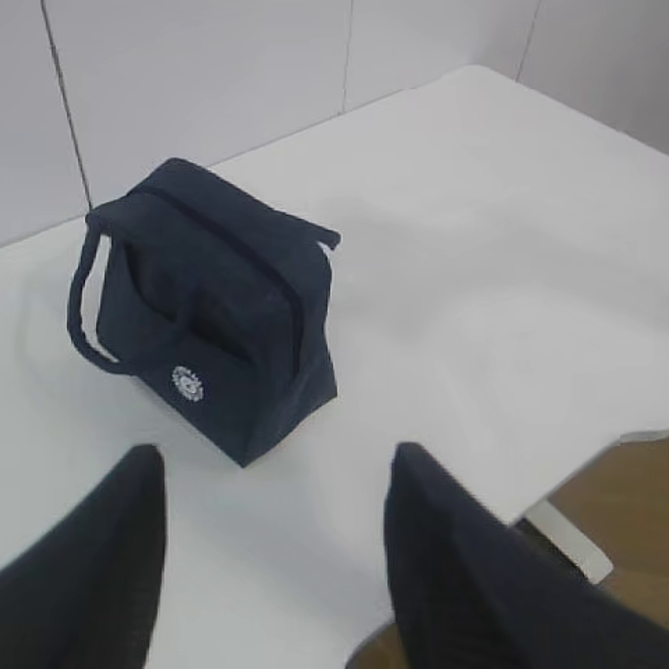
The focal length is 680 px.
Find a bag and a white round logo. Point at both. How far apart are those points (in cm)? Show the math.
Bag: at (215, 305), depth ≈ 48.8 cm
White round logo: at (187, 383), depth ≈ 56.7 cm
Gap across the image ≈ 7.0 cm
Depth gap = 56.7 - 48.8 = 7.9 cm
Distance = sqrt(gap across the image^2 + depth gap^2) = sqrt(7.0^2 + 7.9^2) = 10.6 cm
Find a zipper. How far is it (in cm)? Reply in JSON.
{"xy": [197, 216], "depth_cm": 52.6}
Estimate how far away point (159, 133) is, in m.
0.809
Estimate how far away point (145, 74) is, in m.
0.748
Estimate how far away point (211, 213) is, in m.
0.523
